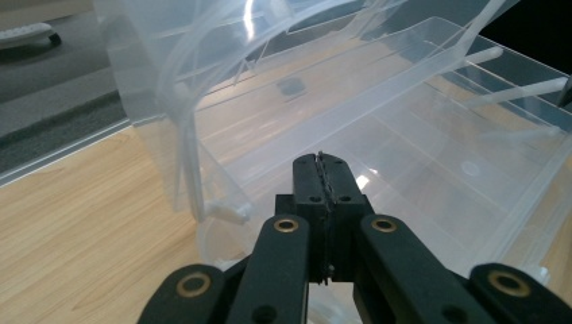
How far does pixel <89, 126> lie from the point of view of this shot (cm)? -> I'd say 117.0 cm.
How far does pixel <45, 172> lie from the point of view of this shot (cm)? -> I'd say 33.9 cm.
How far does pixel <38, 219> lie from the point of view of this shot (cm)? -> I'd say 30.2 cm.
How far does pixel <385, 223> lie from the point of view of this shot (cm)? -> I'd say 7.4 cm.
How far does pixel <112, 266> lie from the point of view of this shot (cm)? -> I'd say 27.8 cm.
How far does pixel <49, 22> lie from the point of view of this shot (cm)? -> I'd say 163.2 cm.
